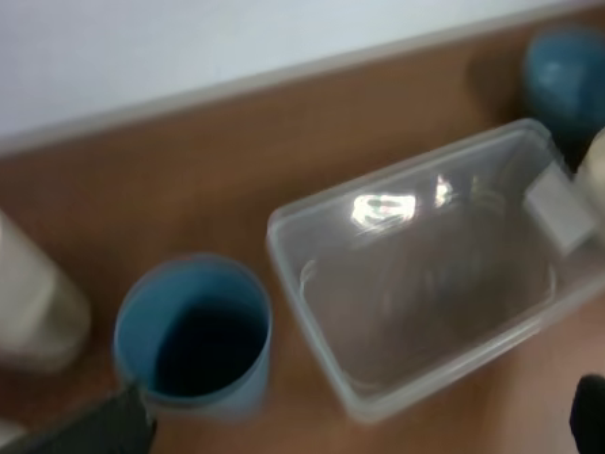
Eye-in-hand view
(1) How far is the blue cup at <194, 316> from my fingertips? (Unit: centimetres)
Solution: It measures 28.2 cm.
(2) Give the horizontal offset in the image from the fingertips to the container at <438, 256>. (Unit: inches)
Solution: For the container at <438, 256>: 3.2 in right.
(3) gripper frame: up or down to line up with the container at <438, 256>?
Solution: Move the gripper down.
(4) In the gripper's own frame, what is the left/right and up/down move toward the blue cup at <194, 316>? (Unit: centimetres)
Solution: Go 13.3 cm left and 12.9 cm down.
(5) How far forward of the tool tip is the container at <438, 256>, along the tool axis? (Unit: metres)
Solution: Looks like 0.371 m.
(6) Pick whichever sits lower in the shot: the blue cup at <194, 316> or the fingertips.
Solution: In the shot, the fingertips appear lower than the blue cup at <194, 316>.
